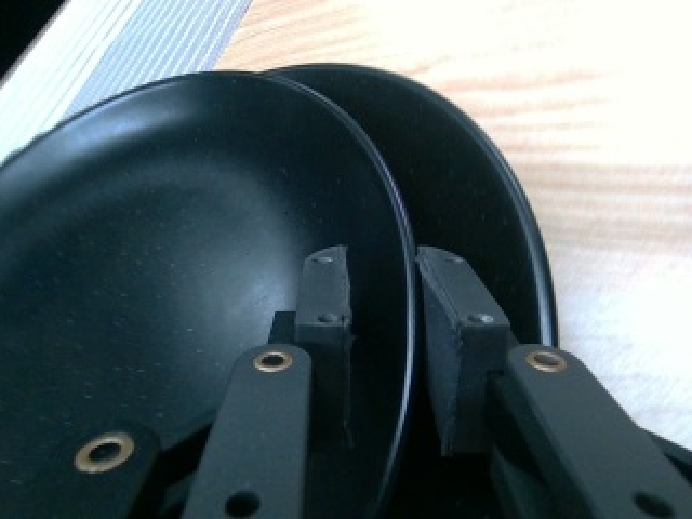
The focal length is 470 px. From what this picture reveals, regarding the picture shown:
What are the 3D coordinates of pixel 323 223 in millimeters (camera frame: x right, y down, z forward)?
(-7, -11, 143)

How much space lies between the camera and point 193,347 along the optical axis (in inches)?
6.46

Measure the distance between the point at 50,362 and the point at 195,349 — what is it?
0.061 meters

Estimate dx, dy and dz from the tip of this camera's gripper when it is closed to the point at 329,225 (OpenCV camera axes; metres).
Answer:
(-0.013, -0.016, 0.028)

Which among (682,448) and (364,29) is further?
(364,29)

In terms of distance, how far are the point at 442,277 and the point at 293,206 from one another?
85 millimetres

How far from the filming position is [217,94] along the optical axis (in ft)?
0.574

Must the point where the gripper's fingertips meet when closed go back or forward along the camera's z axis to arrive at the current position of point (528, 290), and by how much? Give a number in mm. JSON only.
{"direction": "back", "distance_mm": 23}

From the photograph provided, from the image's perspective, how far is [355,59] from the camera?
22.3cm

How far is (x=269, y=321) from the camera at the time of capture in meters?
0.152

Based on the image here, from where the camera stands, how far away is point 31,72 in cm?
44.4

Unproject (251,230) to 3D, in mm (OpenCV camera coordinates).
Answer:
(-34, -10, 169)

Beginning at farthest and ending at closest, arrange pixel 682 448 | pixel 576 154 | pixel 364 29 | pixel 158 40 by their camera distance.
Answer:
pixel 158 40 → pixel 364 29 → pixel 576 154 → pixel 682 448

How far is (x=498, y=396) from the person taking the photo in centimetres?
6.9

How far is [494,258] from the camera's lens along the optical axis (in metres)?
0.096

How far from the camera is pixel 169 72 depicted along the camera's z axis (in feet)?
1.002

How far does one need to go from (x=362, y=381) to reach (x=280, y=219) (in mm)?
80

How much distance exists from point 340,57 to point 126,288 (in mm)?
145

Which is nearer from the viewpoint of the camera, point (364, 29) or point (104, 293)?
point (104, 293)

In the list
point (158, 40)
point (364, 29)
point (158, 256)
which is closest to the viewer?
point (158, 256)

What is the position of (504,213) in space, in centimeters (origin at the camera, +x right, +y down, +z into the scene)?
(3.3, -1.0, 9.7)

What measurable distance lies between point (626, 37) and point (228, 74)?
140 millimetres

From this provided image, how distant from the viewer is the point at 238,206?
17.4 cm

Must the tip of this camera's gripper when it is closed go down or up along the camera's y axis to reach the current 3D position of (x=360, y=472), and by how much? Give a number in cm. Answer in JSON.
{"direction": "down", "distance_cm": 3.4}

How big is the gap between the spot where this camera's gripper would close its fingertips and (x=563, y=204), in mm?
68

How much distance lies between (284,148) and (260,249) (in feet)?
0.118
